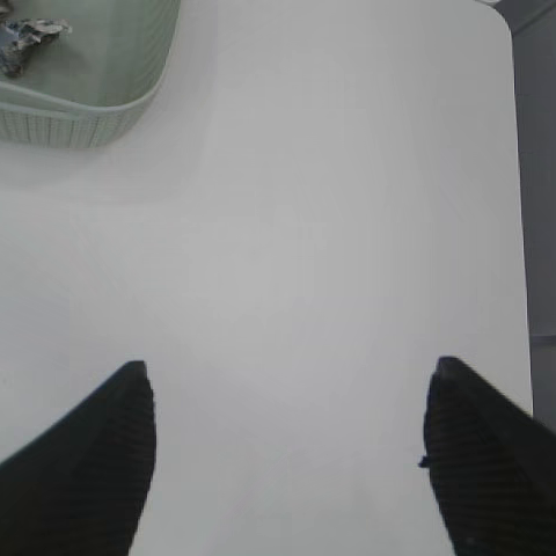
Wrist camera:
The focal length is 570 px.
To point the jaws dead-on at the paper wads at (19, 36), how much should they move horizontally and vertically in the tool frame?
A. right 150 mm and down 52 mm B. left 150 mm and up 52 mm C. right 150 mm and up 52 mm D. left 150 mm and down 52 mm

B.

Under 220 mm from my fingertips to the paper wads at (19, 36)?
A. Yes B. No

B.

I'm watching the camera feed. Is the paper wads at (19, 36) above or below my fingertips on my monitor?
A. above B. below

A.

